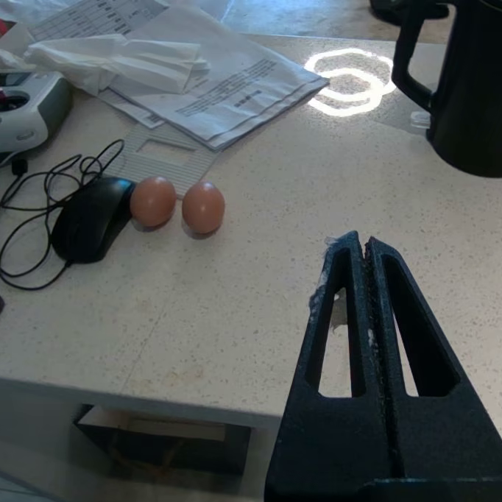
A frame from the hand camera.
[request] Tell me the coordinates of the egg in the camera's frame of reference, where the axes are x right, y down, z forward, in centimetres.
[reply] [-11.9, -6.4, 48.6]
